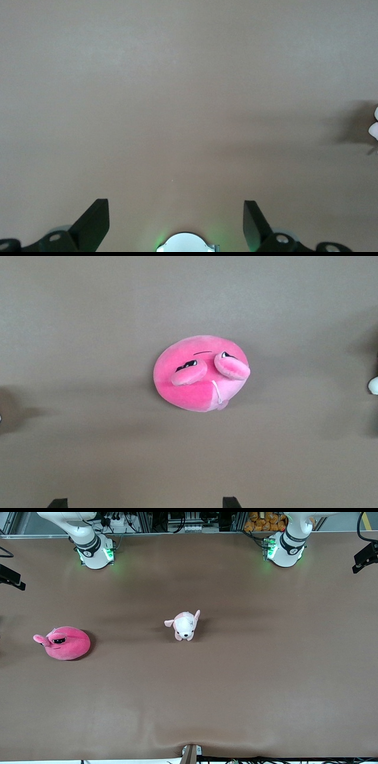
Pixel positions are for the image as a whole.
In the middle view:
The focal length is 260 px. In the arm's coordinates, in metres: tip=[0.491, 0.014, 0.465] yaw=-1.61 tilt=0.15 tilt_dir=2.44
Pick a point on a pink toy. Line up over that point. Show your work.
Pink toy: pixel (200, 373)
Going straight down, the gripper lands at: (172, 394)
Offset right in the image ≈ 0.049 m
Offset up in the image ≈ 0.050 m
Image right, in the arm's axes = (cos(yaw), sin(yaw)) = (cos(-1.61), sin(-1.61)) = (-0.039, -0.999)
Image up, in the arm's axes = (-sin(yaw), cos(yaw)) = (0.999, -0.039)
Move = offset right * image right + offset up * image up = 0.049 * (-0.039, -0.999) + 0.050 * (0.999, -0.039) = (0.048, -0.051) m
Goal = tip + move = (0.491, 0.014) + (0.048, -0.051) = (0.539, -0.037) m
Distance to move = sqrt(0.048^2 + (-0.051)^2) = 0.070 m
Lined up already (within 0.02 m)? 0.070 >= 0.02, so no
